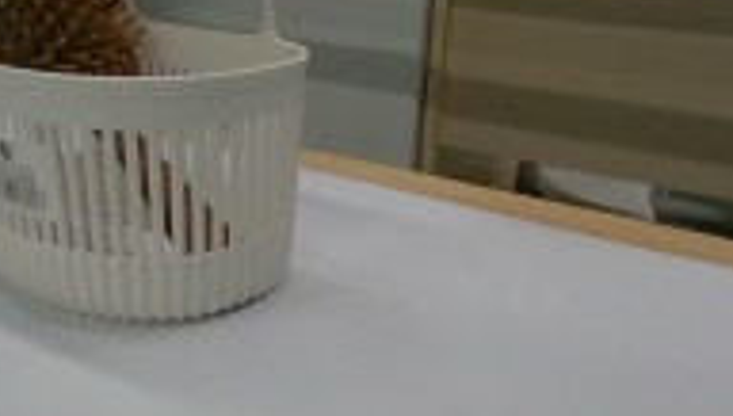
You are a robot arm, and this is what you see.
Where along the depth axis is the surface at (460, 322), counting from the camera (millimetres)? 347 mm.
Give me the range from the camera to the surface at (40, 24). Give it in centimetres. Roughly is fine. 36 cm.
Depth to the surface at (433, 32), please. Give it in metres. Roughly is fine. 1.56 m.
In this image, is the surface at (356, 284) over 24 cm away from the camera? Yes.
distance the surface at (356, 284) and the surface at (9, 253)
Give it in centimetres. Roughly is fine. 15 cm.
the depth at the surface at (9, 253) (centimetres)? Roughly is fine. 33 cm.
